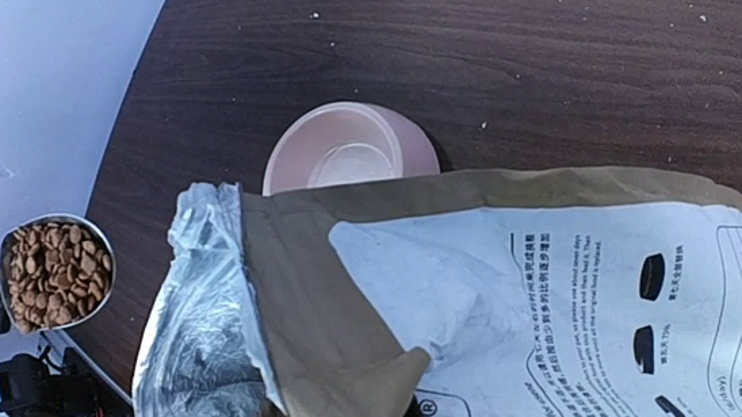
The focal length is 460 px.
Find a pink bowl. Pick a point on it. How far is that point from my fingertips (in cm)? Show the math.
Where the fingertips would meet: pixel (381, 397), depth ≈ 9.2 cm
Pink bowl: pixel (337, 144), depth ≈ 43.3 cm
Forward = object depth − fingertip depth = 43.3 − 9.2 = 34.1 cm
Right of the fingertips ≈ -3.5 cm
Down from the fingertips ≈ -6.2 cm
Straight-line distance = √(forward² + right² + down²) = √(34.1² + (-3.5)² + (-6.2)²) = 34.8 cm
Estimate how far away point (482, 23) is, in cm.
42.1
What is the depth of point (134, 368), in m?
0.492
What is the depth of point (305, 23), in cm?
53.0
